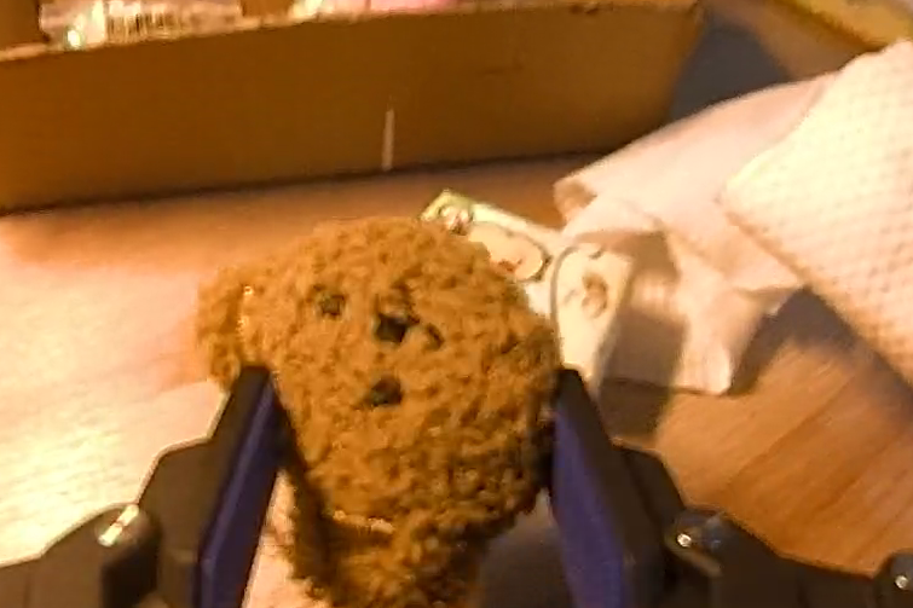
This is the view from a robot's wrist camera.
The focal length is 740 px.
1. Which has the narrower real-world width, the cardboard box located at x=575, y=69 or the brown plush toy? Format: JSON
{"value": "brown plush toy"}
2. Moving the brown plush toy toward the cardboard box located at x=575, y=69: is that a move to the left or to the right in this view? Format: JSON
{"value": "right"}
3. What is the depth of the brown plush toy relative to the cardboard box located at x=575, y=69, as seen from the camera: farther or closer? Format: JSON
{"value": "closer"}
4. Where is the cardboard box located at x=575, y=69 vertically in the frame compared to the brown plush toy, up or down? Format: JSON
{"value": "up"}
